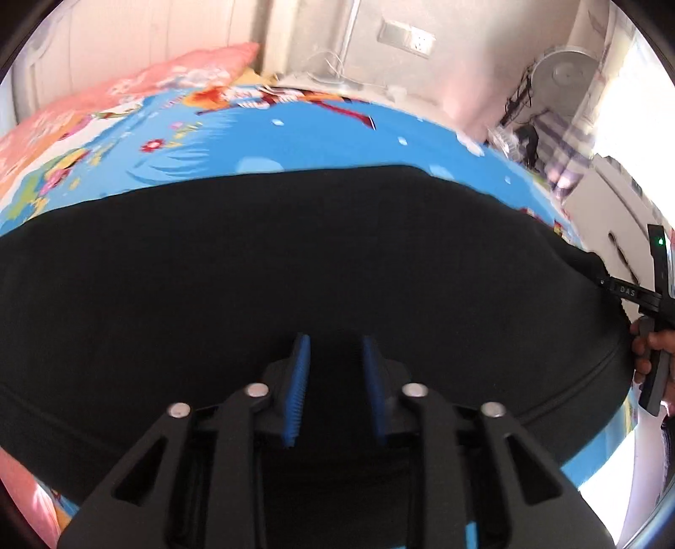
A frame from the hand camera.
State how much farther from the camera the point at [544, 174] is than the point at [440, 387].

It's 372 mm farther away.

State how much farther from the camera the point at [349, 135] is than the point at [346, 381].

It's 178 mm farther away.

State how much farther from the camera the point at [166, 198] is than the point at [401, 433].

It's 91 mm farther away.

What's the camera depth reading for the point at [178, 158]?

Somewhere near 209 mm.

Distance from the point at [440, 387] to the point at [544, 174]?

My estimate is 714 mm.

